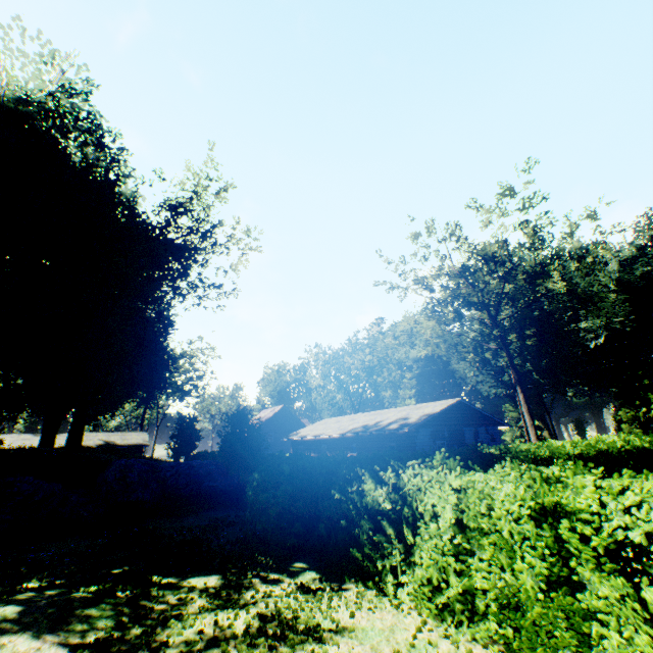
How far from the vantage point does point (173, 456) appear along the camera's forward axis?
132ft

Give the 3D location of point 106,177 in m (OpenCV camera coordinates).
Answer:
(-17.13, -11.65, 25.44)

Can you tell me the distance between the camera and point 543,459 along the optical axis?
17438 millimetres

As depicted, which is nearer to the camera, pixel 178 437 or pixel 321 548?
pixel 321 548

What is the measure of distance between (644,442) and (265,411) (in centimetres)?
5963

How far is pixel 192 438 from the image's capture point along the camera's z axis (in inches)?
1658

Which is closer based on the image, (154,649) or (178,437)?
(154,649)

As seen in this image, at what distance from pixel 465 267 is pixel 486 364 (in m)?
40.4

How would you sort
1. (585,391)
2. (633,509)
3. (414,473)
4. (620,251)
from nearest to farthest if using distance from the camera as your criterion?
(633,509)
(414,473)
(620,251)
(585,391)

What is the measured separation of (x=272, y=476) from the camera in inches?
368

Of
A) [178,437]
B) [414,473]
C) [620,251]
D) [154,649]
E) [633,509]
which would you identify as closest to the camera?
[633,509]

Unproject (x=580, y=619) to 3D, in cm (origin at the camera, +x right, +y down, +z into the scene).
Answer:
(308, 356, 396)

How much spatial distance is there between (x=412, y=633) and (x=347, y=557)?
293 cm

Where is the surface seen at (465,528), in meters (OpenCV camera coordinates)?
(2.30, 3.33, 5.40)

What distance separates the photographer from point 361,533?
289 inches

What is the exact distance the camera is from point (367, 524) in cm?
738

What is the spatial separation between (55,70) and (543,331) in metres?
73.7

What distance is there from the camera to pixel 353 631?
5293 millimetres

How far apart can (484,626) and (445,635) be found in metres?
0.60

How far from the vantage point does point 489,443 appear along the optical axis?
27.3m

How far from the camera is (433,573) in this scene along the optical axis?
221 inches

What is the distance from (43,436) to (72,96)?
3635 cm

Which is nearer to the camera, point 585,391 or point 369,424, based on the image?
point 369,424
